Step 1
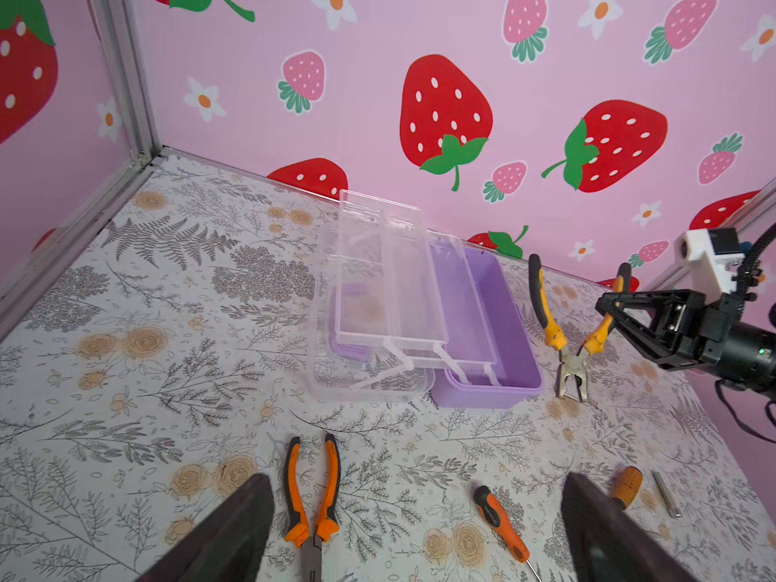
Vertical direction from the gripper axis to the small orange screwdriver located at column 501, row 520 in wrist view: down
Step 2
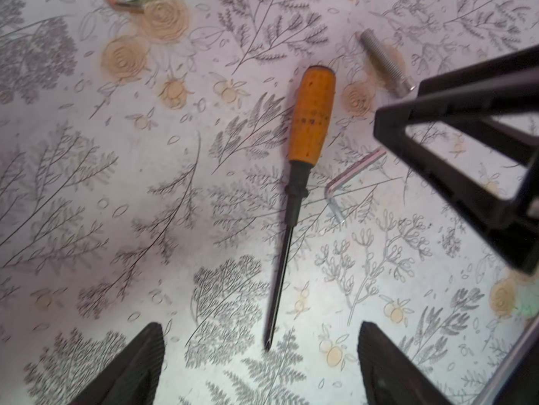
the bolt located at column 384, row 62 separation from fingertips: 21.6 cm
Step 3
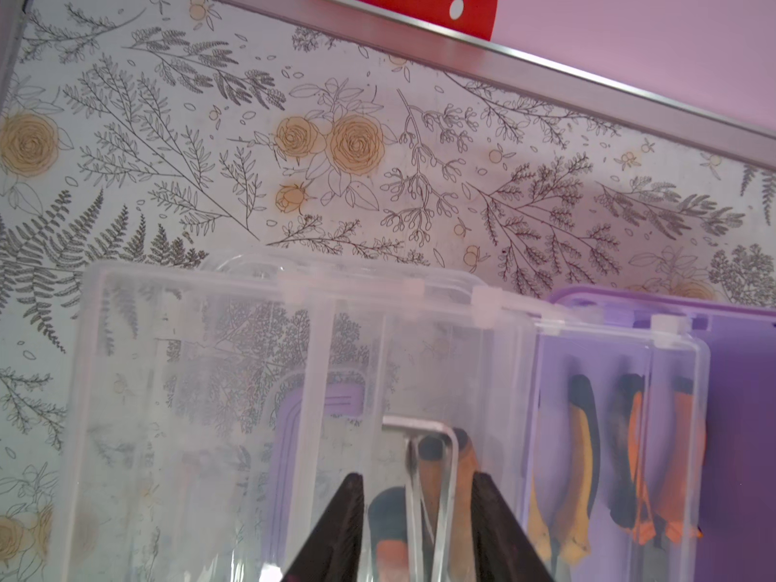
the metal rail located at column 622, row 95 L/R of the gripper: right
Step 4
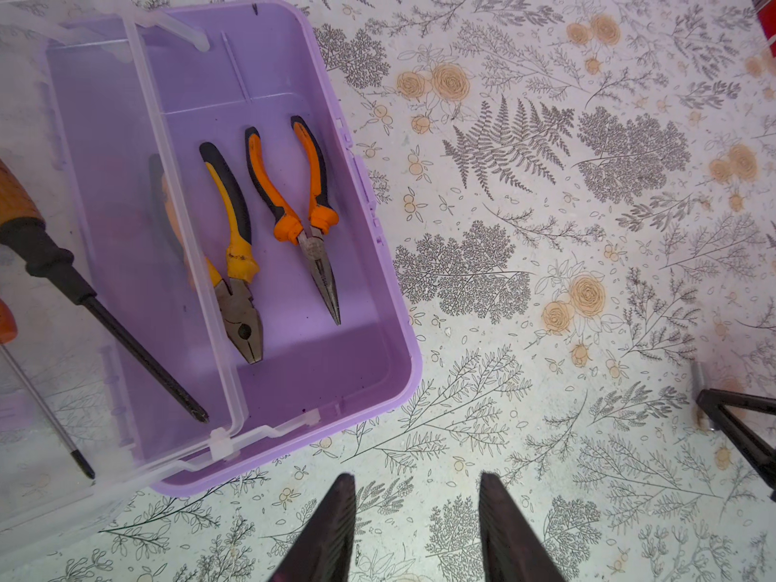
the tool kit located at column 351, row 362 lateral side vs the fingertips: left
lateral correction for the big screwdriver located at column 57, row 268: left
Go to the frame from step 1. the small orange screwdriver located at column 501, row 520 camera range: 37.8 cm
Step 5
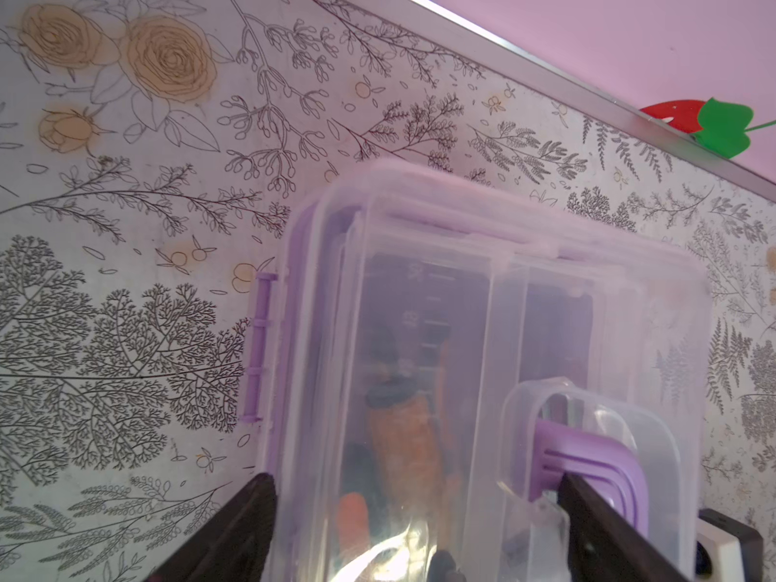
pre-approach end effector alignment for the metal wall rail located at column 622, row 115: 18.6 cm right and 10.0 cm up
